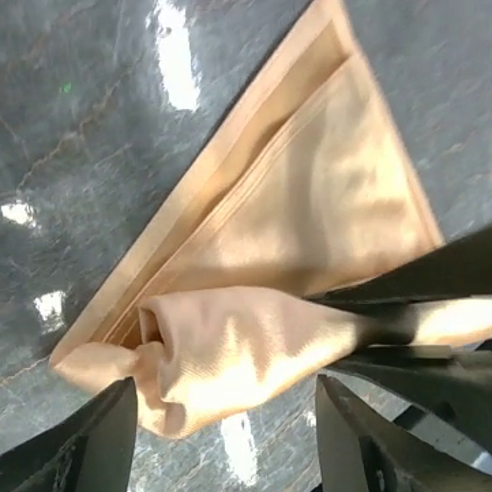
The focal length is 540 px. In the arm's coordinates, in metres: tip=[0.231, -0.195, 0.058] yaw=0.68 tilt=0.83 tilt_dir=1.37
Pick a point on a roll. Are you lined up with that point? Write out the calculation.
Roll: at (236, 349)
Where the gripper would land if lowered straight down: (174, 360)
Offset right in the image ≈ 0.022 m
Offset up in the image ≈ -0.002 m
Image right, in the arm's axes = (cos(yaw), sin(yaw)) = (cos(0.68), sin(0.68)) = (0.778, 0.629)
Image up, in the arm's axes = (-sin(yaw), cos(yaw)) = (-0.629, 0.778)
Move = offset right × image right + offset up × image up = 0.022 × (0.778, 0.629) + (-0.002) × (-0.629, 0.778) = (0.018, 0.012) m
New position = tip + move = (0.231, -0.195) + (0.018, 0.012) = (0.249, -0.183) m
Length of the move = √(0.018² + 0.012²) = 0.022 m
Lined up (within 0.02 m)? 0.022 ≥ 0.02, so no
